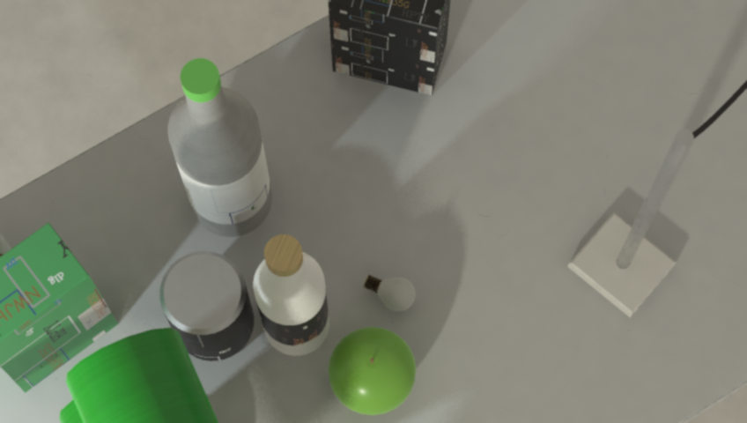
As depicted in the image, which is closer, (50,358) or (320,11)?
(50,358)

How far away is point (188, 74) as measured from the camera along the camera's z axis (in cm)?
132.1

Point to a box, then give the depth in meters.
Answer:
(389, 40), 1.539 meters

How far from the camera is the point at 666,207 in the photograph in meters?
1.603

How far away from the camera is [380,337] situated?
59.02 inches

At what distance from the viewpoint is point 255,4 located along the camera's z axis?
2426mm

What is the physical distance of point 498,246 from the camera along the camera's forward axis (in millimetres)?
1592

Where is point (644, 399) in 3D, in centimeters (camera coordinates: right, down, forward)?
(24.4, 16.9, 154.8)

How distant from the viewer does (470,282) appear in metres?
1.582

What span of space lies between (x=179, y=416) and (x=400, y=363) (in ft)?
1.001

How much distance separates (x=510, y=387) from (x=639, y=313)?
0.138m

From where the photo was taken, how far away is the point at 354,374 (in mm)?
1486

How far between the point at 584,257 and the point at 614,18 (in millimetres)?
248

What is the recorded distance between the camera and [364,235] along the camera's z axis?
159.6cm

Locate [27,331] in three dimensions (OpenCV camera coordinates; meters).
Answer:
(-0.286, 0.099, 1.423)

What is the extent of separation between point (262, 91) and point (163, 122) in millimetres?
99

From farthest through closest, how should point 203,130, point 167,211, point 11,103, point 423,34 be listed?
point 11,103
point 167,211
point 423,34
point 203,130

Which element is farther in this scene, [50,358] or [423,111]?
[423,111]
